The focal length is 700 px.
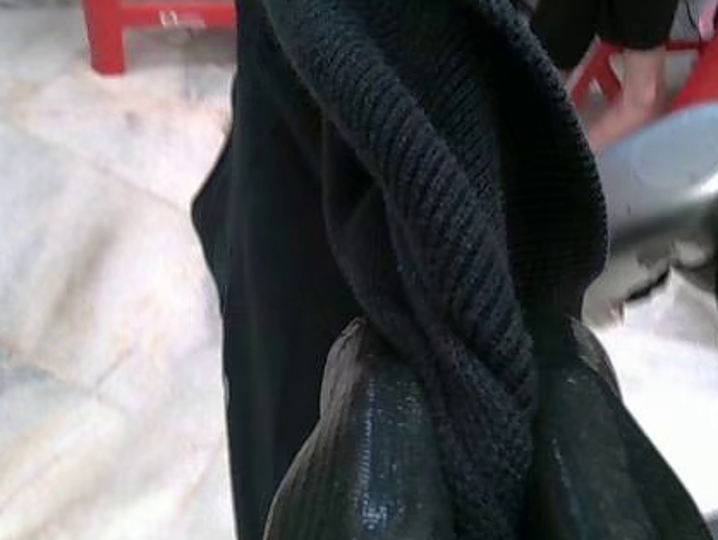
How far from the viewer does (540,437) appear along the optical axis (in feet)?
0.20

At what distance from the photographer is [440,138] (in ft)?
0.24

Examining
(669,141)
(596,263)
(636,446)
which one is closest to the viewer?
(636,446)

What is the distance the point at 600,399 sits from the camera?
0.06m

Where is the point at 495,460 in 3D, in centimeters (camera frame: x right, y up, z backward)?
(1.2, -1.7, -5.9)

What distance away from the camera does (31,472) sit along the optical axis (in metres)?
0.88

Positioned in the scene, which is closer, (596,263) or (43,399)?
(596,263)

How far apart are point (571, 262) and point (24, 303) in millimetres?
1055

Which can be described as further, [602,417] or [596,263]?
[596,263]

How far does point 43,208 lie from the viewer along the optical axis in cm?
110.6

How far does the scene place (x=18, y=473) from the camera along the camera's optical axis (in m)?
0.88

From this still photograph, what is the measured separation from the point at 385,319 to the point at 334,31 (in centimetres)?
3.1

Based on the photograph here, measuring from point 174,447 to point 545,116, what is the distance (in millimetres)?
916

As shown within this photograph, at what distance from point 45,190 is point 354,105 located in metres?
1.17

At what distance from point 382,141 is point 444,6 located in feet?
0.06

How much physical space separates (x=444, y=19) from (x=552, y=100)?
0.047 ft

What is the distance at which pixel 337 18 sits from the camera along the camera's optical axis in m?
0.08

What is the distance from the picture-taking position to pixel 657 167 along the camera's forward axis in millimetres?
352

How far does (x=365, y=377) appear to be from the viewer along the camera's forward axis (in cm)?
6.7

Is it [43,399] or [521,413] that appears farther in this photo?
[43,399]

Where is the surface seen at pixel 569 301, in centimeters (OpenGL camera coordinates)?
(2.6, -0.4, -8.4)

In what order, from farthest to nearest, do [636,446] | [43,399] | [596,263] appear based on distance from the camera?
[43,399]
[596,263]
[636,446]

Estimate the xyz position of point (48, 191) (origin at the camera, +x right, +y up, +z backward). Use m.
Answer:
(-0.487, 0.122, -1.127)
